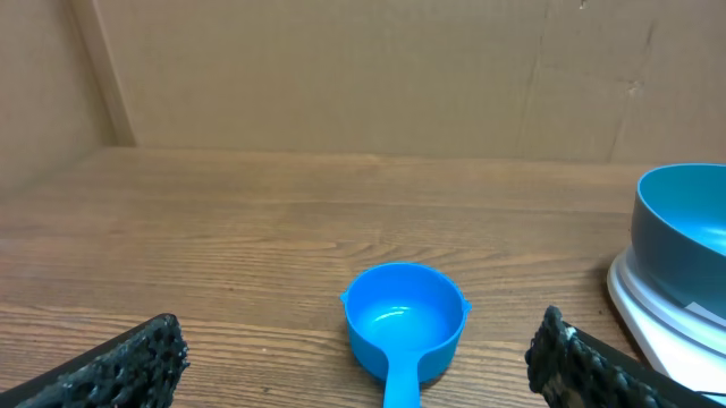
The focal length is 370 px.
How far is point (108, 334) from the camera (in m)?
0.30
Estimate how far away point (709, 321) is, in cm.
25.0
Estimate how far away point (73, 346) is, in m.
0.29
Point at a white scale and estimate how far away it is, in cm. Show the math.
Position in the image: (678, 333)
Opposite edges: (648, 359), (692, 304)
Size in pixels = sqrt((692 - 648)**2 + (359 - 304)**2) = 70 px
True size ~ 4.9 cm
Distance from the camera = focal length * true size / size in pixels = 370 * 4.9 / 70 = 25.9 cm
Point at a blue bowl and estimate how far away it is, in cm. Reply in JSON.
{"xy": [406, 306], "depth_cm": 30.8}
